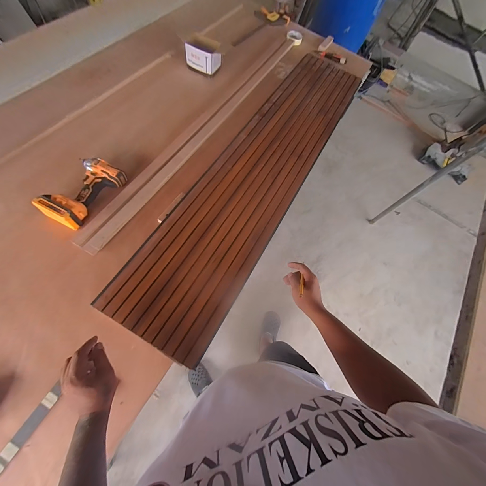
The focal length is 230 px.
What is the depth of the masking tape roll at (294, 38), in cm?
123.4
